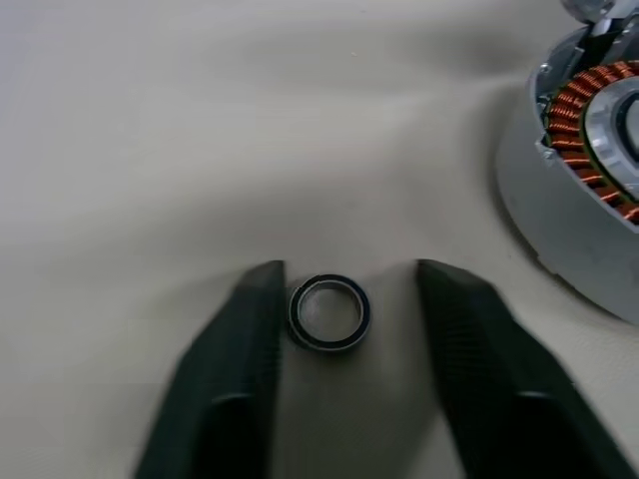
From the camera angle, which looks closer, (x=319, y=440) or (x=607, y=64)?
(x=319, y=440)

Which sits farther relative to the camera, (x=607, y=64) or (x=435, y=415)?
(x=607, y=64)

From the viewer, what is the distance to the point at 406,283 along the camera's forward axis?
4.19 inches

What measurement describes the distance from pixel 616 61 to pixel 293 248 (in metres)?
0.115

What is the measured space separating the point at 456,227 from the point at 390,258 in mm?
23

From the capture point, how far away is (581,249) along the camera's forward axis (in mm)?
95

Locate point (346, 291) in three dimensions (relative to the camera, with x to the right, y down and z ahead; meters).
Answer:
(0.005, 0.014, 0.104)

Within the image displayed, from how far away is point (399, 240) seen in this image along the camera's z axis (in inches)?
4.45

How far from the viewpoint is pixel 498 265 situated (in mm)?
110

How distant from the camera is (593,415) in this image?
0.062 m

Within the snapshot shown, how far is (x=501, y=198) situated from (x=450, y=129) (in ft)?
0.097

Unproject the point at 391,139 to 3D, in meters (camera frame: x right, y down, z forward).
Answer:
(0.022, -0.033, 0.131)

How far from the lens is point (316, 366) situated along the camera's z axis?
0.096 meters

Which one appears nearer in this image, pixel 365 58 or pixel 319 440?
pixel 319 440

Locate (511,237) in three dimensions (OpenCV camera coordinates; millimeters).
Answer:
(54, -1, 115)

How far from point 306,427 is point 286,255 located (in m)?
0.044

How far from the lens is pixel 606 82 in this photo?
11.4cm

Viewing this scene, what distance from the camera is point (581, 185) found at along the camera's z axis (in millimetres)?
90

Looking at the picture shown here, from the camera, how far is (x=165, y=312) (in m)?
0.102

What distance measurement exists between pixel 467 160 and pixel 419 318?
2.24 inches

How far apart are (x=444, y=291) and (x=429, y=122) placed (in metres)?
0.067
